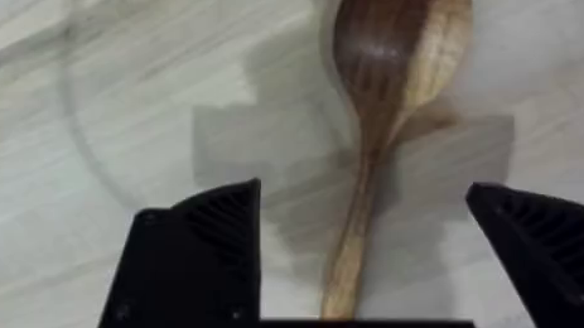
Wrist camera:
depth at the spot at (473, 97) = 27 centimeters
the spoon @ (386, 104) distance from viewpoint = 26 centimeters
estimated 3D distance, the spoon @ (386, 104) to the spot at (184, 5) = 12 centimeters
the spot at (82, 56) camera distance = 25 centimeters
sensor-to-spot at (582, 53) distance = 26 centimeters
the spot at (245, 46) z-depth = 25 centimeters
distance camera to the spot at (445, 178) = 28 centimeters
